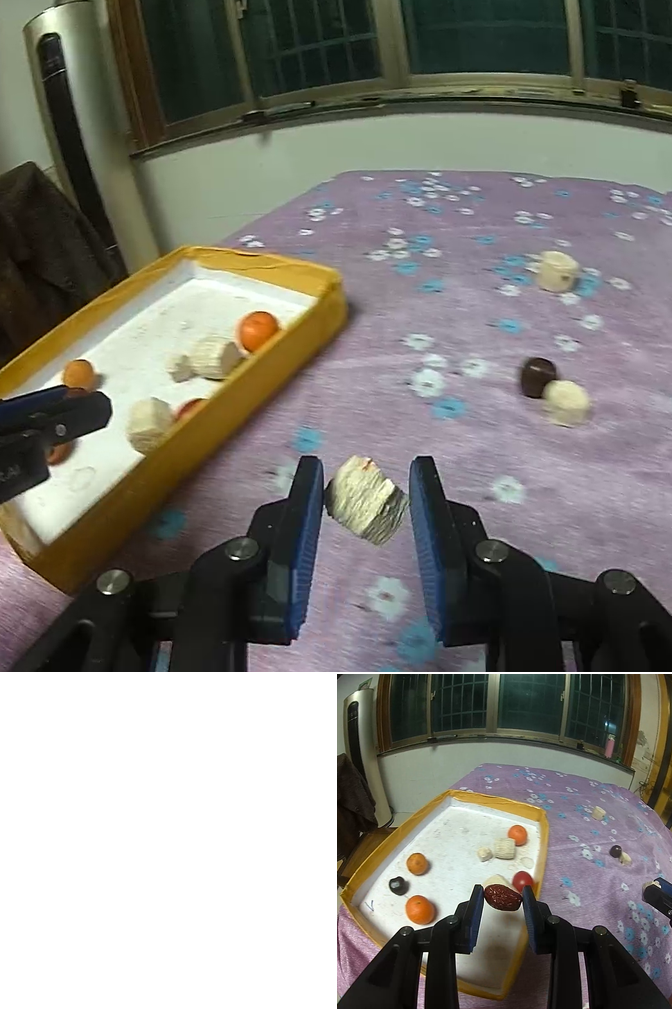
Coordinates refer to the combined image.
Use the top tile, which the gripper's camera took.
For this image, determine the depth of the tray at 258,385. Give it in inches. 10.7 inches.
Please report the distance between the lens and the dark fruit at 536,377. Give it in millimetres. 235 millimetres.
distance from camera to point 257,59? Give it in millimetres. 1470 millimetres.
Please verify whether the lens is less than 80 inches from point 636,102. Yes.
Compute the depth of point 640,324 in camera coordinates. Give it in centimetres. 27.4 centimetres.
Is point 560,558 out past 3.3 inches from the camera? Yes.
